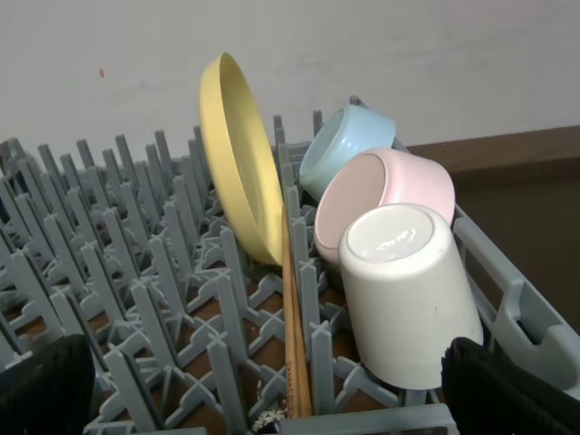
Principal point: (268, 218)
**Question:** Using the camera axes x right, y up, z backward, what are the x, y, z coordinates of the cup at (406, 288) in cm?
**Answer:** (6.5, -3.3, -18.4)

